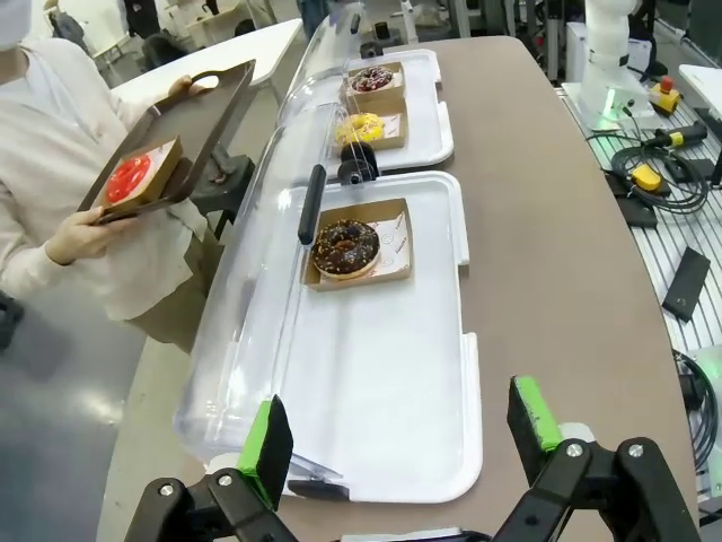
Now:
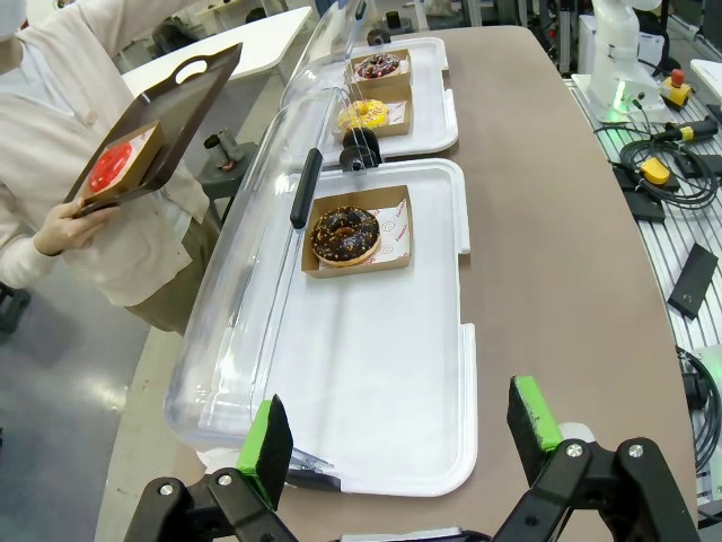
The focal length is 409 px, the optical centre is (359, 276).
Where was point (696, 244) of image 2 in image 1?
[688, 248]
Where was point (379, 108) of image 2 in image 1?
[375, 122]
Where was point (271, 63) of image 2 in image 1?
[264, 76]
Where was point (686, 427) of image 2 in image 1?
[684, 427]
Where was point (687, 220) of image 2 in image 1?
[679, 225]
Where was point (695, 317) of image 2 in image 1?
[689, 320]
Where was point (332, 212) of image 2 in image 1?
[332, 226]
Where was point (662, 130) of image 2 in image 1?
[652, 136]
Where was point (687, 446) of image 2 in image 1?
[686, 446]
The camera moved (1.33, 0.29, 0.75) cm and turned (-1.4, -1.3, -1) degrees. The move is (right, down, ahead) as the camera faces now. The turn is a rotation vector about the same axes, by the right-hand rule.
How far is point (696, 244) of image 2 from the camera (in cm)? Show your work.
In image 1: (688, 248)
Lens distortion: too large to triangulate
Estimated depth ≈ 56.3 cm
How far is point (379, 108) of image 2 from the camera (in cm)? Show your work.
In image 1: (375, 122)
Lens distortion: too large to triangulate
Estimated depth ≈ 69.5 cm
